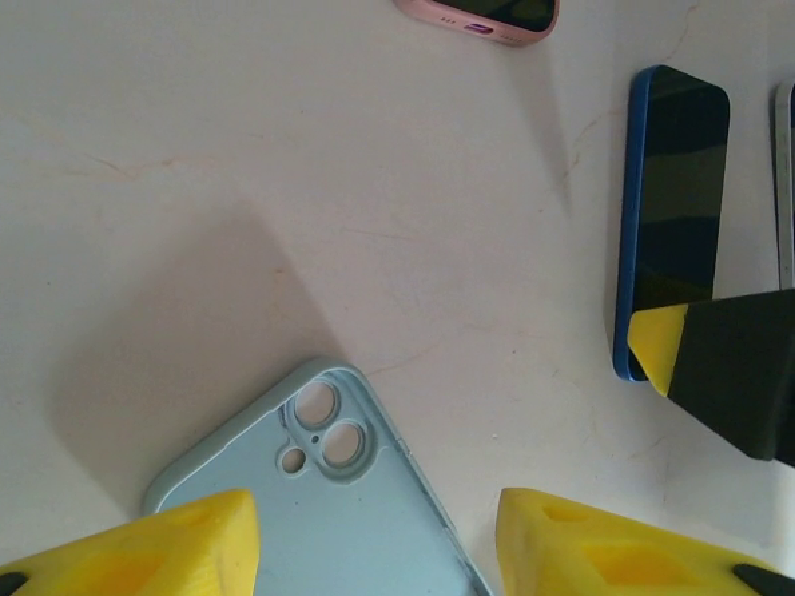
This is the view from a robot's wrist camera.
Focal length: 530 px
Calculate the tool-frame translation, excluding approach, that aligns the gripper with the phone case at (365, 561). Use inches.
0.1 in to the left, then 3.3 in down
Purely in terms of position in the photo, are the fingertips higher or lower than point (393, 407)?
lower
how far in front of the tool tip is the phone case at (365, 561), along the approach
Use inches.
2.3 in
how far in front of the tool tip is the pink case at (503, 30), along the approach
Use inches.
5.7 in
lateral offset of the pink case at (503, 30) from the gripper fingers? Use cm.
4.6 cm to the right
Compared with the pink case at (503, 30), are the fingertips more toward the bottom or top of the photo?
bottom
